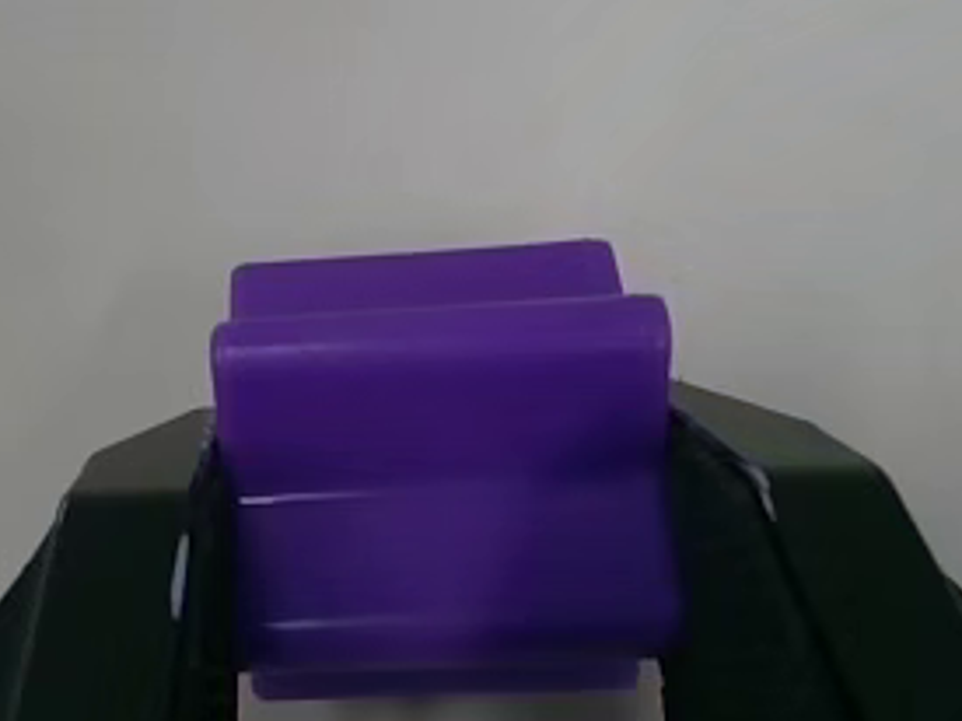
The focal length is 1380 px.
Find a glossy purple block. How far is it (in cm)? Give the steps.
Pixel: (435, 421)
Opposite edges: (231, 475), (661, 462)
Apparent span = √((661 - 231)² + (475 - 462)²) = 430 px
True span ≈ 2.7 cm
Depth = focal length · true span / apparent span = 1380 · 2.7 / 430 = 8.7 cm
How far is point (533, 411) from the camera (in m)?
0.086
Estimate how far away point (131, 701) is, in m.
0.065
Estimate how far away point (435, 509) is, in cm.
8.7
